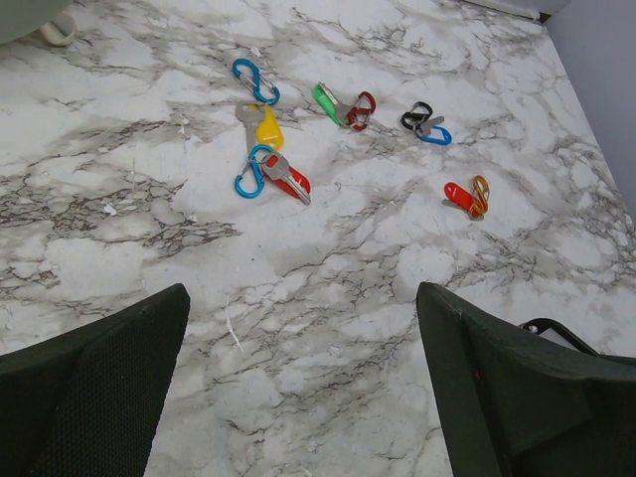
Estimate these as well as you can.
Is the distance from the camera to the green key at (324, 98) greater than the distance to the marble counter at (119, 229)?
Yes.

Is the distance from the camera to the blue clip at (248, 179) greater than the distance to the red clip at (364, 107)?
No.

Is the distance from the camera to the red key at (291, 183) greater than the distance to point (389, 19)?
No.

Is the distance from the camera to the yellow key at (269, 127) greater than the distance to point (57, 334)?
Yes.

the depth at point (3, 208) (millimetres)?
243

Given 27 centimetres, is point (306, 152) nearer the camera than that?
No.

